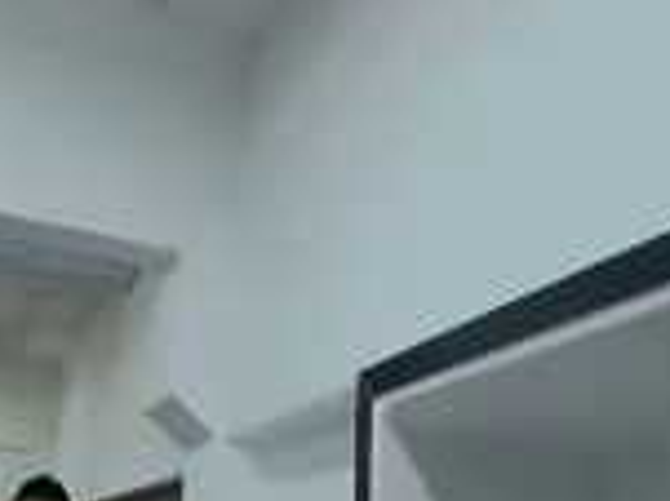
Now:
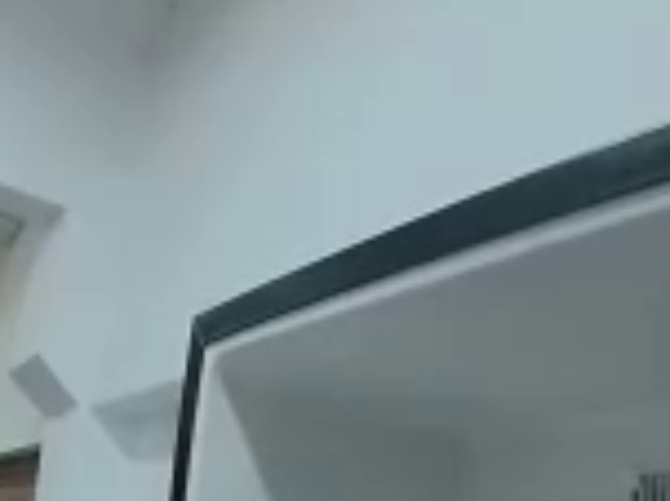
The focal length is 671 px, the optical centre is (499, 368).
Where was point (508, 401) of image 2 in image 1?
[646, 418]
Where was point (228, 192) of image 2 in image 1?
[335, 223]
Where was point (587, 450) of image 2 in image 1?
out of view
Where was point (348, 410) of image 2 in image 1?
[501, 439]
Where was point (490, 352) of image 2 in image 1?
[631, 383]
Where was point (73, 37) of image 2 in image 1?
[163, 92]
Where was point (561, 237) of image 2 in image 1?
out of view
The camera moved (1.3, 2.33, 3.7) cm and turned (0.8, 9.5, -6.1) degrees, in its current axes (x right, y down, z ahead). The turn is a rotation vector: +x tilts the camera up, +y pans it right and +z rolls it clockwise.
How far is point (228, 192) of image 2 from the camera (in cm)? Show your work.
In image 1: (335, 223)
Lens distortion: too large to triangulate
Estimated depth ≈ 156.8 cm
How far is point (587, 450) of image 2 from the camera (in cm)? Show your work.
In image 1: out of view, so can't triangulate
Estimated depth ≈ 42.3 cm
